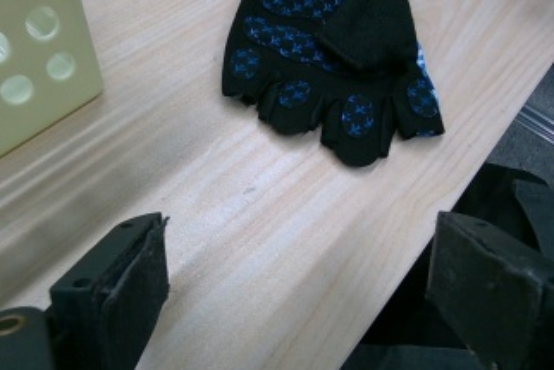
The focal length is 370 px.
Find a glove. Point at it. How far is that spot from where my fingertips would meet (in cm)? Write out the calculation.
Where the fingertips would meet: pixel (304, 227), depth ≈ 11.2 cm
Glove: pixel (324, 61), depth ≈ 15.8 cm
Ahead = object depth - fingertip depth = 15.8 - 11.2 = 4.6 cm
Right of the fingertips ≈ 1.3 cm
Down from the fingertips ≈ -6.8 cm
Straight-line distance = sqrt(ahead^2 + right^2 + down^2) = sqrt(4.6^2 + 1.3^2 + (-6.8)^2) = 8.3 cm
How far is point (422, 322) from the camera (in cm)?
20.2
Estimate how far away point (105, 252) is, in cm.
7.3
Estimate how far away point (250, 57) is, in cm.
14.8
